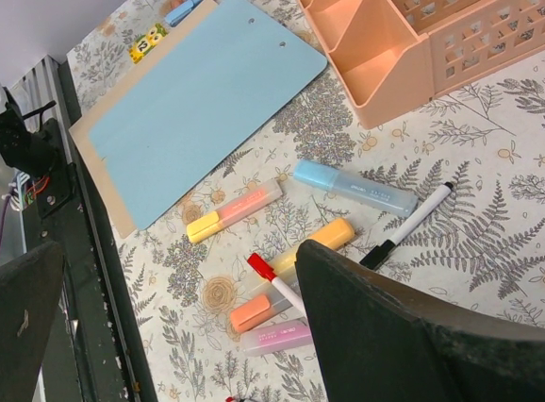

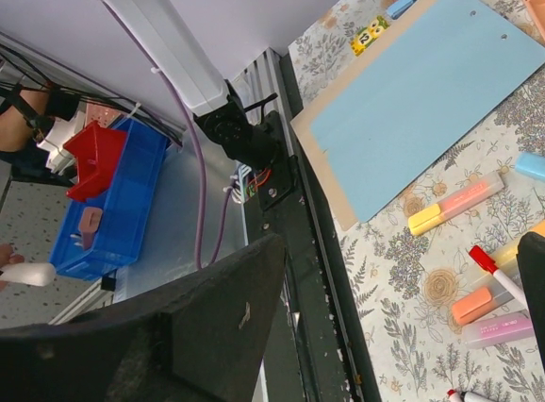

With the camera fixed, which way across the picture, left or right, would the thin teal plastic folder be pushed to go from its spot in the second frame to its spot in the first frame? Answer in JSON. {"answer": "left"}
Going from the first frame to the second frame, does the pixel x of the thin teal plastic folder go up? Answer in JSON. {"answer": "yes"}
